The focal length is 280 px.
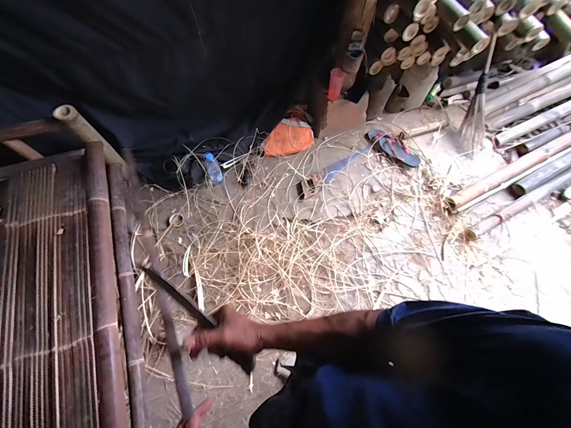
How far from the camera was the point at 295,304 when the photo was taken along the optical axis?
1293mm

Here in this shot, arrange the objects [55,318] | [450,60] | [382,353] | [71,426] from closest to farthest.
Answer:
[382,353], [71,426], [55,318], [450,60]

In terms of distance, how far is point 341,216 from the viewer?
149.0 cm

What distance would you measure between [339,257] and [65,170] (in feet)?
4.31

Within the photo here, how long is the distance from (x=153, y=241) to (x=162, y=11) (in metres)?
0.98

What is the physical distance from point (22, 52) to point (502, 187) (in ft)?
7.29

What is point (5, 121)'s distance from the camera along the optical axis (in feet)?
3.78

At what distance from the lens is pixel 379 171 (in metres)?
1.57

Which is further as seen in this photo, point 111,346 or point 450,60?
point 450,60

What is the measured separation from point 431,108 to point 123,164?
1.79 meters

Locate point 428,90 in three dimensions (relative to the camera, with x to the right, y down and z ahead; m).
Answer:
(0.835, -0.721, 1.625)

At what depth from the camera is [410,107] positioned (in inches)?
67.01

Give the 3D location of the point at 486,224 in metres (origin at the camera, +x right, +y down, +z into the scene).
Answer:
(1.044, 0.055, 1.439)

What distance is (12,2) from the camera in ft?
2.91

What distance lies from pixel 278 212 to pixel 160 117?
0.76 m

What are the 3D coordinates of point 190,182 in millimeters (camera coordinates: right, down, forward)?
(-499, -169, 1466)

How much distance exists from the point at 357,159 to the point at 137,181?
1231mm

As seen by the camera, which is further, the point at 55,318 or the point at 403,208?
the point at 403,208

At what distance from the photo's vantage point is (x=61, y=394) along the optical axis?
2.892ft

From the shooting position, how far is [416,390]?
0.25 metres

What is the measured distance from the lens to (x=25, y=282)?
1.00m

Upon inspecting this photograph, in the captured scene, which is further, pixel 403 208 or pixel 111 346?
pixel 403 208

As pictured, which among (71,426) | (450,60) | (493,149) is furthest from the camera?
(493,149)
